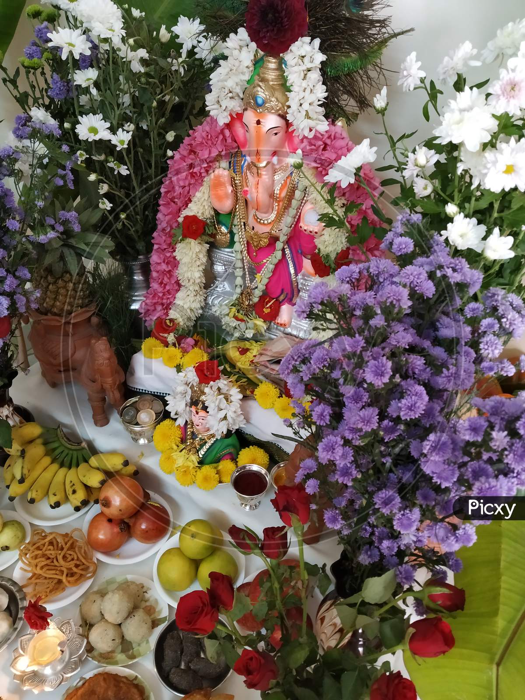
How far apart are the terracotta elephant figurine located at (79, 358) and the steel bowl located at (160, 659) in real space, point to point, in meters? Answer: The vector from the terracotta elephant figurine located at (79, 358) to the steel bowl located at (160, 659) has a length of 0.58 meters.
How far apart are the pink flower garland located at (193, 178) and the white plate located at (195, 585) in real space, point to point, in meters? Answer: The vector from the pink flower garland located at (193, 178) to the white plate located at (195, 585) has a length of 0.77 meters.
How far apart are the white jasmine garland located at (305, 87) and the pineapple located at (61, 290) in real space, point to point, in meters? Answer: The vector from the white jasmine garland located at (305, 87) to the pineapple located at (61, 290) has a length of 0.60 meters.
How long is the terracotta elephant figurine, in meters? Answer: Physically, the terracotta elephant figurine is about 0.25 meters in length.
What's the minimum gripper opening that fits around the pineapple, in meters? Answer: From the image, the width of the pineapple is estimated at 0.11 meters.
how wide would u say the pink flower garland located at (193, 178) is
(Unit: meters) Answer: The pink flower garland located at (193, 178) has a width of 0.43 meters.
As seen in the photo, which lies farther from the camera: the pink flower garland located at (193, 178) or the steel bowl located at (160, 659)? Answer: Between the pink flower garland located at (193, 178) and the steel bowl located at (160, 659), the greater distance from the camera belongs to the pink flower garland.
